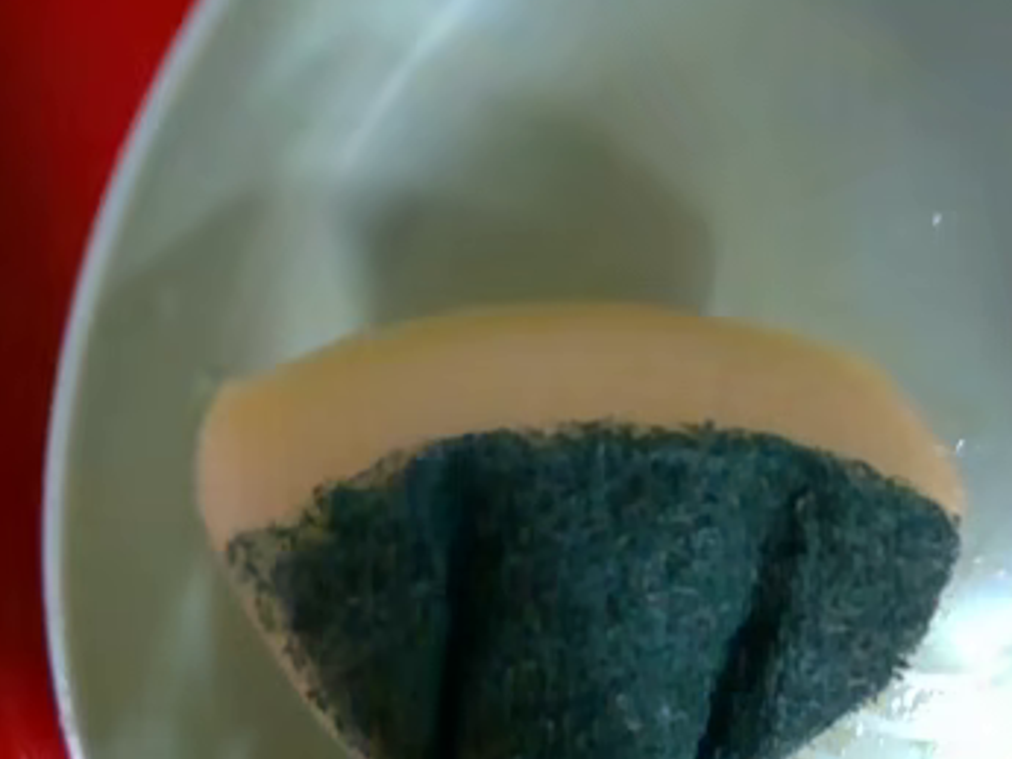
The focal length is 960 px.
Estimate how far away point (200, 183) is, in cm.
7.7
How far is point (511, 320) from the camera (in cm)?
8.4
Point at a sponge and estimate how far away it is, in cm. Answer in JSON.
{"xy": [582, 517], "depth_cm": 6.9}
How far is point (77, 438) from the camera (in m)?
0.08
